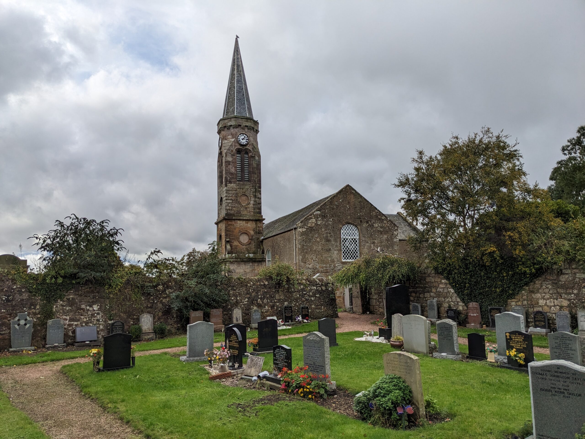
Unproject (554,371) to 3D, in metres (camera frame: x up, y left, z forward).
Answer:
(-2.06, -3.55, 5.27)

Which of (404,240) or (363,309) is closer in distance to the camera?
(363,309)

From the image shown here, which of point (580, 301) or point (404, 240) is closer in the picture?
point (580, 301)

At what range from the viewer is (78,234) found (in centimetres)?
1678

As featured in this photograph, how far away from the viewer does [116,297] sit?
1742 centimetres

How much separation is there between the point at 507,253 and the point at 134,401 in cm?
1636

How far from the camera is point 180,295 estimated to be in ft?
61.3

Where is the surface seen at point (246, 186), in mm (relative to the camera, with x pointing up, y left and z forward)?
(2827, 3908, 32875)

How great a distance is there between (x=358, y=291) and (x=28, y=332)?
58.7 feet

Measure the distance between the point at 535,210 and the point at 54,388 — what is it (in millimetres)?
18810

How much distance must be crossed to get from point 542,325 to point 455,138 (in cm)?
915

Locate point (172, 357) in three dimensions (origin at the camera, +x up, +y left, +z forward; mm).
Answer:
(-4496, 3929, 12711)

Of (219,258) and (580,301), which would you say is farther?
(219,258)

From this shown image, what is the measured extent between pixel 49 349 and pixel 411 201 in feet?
56.3

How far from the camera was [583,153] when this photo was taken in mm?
32438

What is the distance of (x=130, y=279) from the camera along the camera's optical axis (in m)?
18.0

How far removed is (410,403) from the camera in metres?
6.53

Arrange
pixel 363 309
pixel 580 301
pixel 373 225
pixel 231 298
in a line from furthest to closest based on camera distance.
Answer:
1. pixel 373 225
2. pixel 363 309
3. pixel 231 298
4. pixel 580 301

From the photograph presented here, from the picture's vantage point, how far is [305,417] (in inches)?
261

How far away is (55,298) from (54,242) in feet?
7.57

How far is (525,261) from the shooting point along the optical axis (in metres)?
16.8

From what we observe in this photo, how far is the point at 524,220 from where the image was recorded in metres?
17.1

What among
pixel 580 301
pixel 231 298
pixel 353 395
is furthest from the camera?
pixel 231 298
